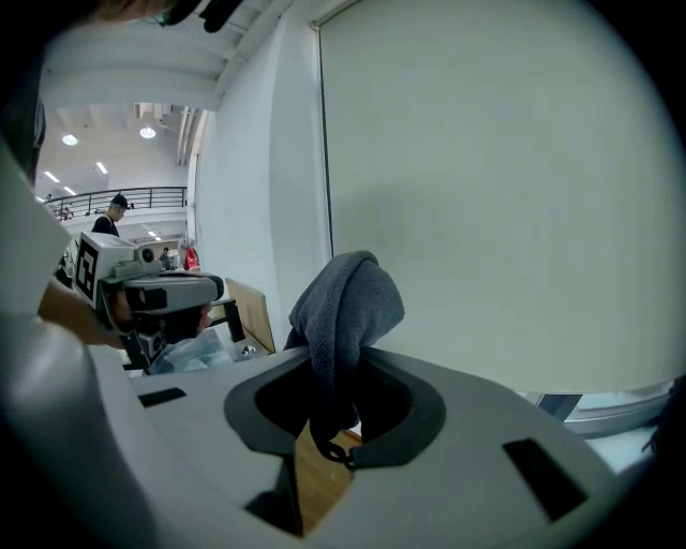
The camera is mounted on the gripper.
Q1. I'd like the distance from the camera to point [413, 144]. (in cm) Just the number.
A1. 35.2

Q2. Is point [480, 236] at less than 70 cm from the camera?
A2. Yes

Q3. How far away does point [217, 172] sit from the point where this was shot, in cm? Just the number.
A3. 86.3

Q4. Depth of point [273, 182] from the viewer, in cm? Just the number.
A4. 43.5

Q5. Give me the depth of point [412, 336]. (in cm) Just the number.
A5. 43.7

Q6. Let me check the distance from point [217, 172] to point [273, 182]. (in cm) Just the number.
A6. 90.0

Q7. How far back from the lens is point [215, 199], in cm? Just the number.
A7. 88.2

